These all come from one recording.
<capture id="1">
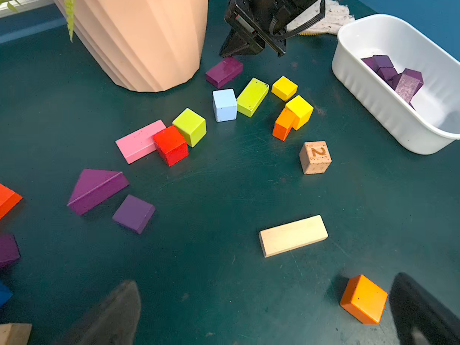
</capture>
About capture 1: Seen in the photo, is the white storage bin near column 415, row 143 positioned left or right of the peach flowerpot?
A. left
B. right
B.
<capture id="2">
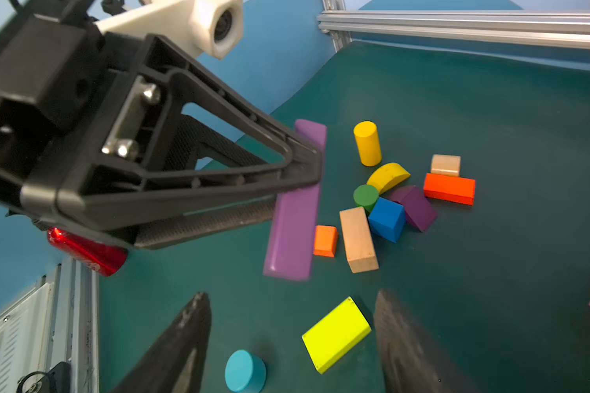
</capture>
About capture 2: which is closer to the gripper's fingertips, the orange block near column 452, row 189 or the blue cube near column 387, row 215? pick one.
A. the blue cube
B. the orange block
A.
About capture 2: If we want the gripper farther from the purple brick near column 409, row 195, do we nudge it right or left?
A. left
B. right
A.
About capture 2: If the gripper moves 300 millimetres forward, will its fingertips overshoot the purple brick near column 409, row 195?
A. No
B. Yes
B.
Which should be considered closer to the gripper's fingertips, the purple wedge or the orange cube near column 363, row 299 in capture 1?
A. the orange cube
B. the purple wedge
A.
